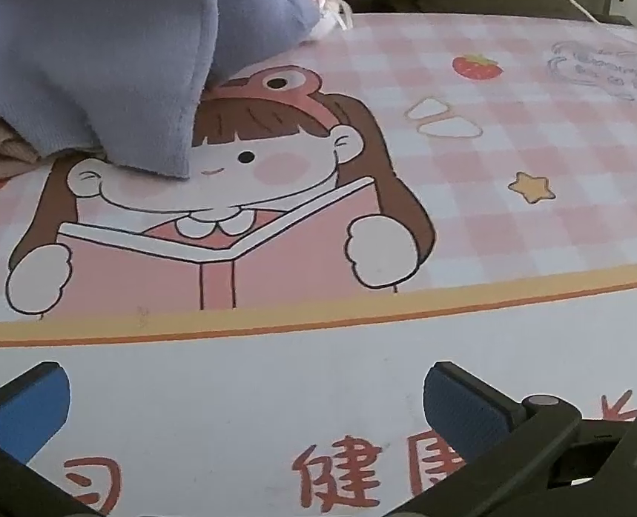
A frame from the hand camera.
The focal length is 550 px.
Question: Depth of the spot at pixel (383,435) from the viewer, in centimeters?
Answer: 18.5 centimeters

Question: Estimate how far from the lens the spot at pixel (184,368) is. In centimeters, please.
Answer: 20.4 centimeters

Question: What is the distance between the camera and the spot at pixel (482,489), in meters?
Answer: 0.067 meters

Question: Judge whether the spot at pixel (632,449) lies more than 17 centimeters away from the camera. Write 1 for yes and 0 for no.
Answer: 0

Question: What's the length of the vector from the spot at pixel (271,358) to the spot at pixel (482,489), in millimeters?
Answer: 147 millimeters

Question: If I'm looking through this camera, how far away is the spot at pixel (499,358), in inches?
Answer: 8.1 inches

